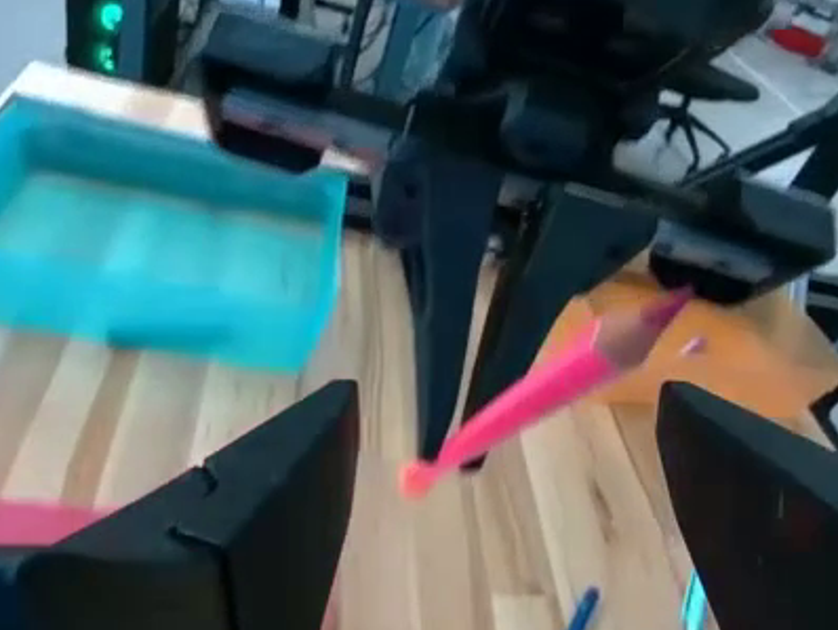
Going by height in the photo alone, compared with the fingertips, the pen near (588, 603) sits lower.
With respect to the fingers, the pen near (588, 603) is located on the right.
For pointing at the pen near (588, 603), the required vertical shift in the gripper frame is down.
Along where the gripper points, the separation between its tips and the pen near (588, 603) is 22 centimetres.
